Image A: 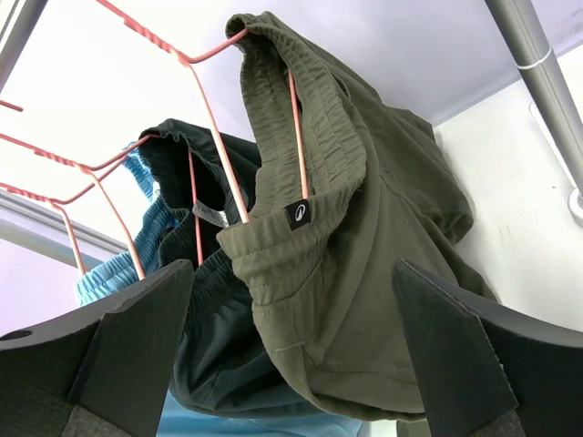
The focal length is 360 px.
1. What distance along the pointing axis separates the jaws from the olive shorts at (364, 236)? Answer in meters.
0.076 m
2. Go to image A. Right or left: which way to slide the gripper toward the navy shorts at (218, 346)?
left
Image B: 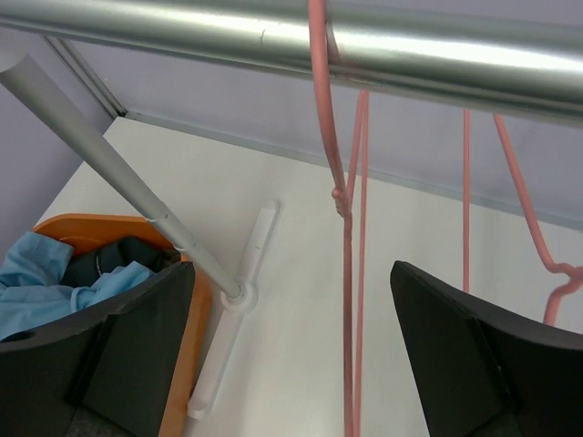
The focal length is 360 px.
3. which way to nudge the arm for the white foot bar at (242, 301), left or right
left
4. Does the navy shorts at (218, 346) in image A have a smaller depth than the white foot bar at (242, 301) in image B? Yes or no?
yes
